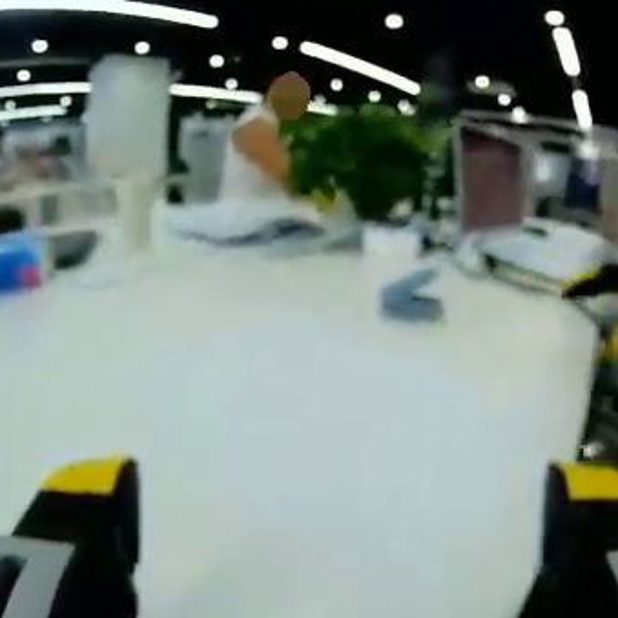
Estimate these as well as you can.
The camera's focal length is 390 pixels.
**Question:** Horizontal direction for moving the plant to the monitor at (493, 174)? (left/right)
[a] left
[b] right
**Answer:** b

**Question:** When the blue punch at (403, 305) is moved over to the monitor, does it end up farther from the camera or closer to it?
[a] closer
[b] farther
**Answer:** b

**Question:** Seen from the camera, does the blue punch appear closer or farther than the plant?
[a] farther
[b] closer
**Answer:** b

